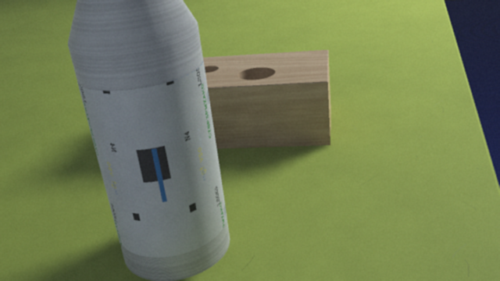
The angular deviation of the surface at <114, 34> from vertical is 25 degrees.
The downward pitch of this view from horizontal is 26 degrees.
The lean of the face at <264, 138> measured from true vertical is 0 degrees.
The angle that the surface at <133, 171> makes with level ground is 90 degrees.
